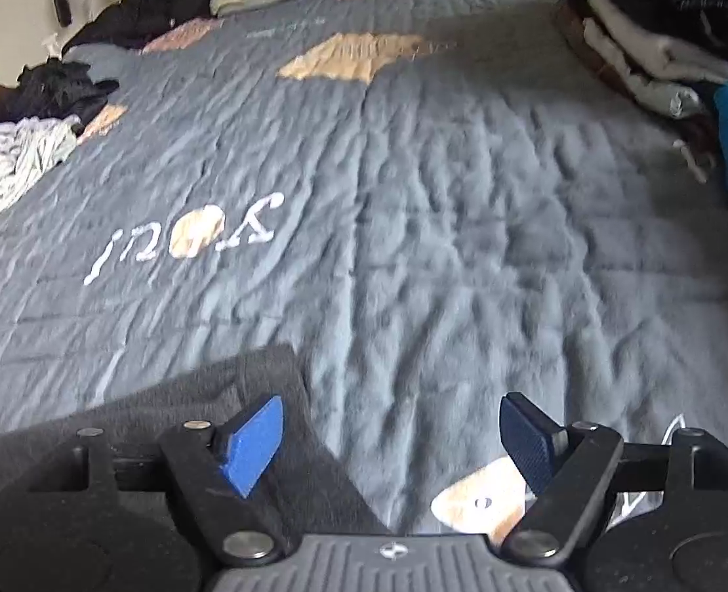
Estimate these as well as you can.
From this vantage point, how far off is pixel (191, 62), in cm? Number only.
85.1
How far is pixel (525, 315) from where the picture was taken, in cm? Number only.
27.6
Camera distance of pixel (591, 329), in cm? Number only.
25.6
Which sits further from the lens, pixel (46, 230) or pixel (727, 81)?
pixel (46, 230)
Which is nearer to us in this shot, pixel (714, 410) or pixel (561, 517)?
pixel (561, 517)
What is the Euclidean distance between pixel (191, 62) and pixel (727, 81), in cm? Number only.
89.9
